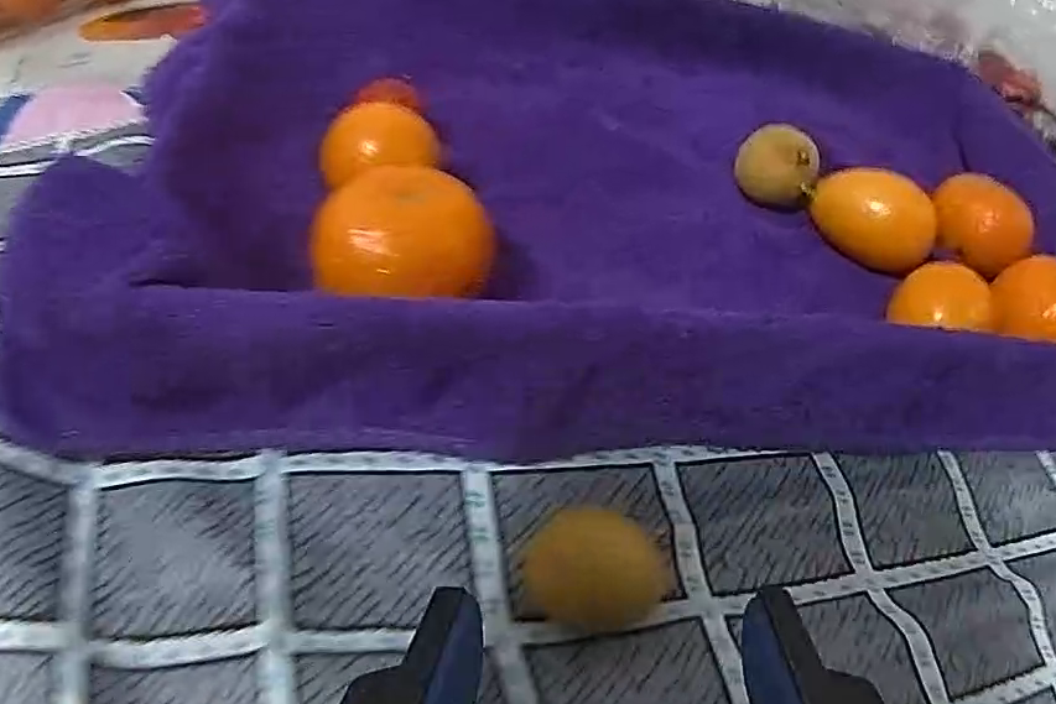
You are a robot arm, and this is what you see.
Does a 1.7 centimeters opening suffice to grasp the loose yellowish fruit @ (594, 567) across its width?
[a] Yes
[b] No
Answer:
b
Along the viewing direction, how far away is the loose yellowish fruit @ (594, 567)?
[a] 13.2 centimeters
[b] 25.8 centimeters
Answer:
a
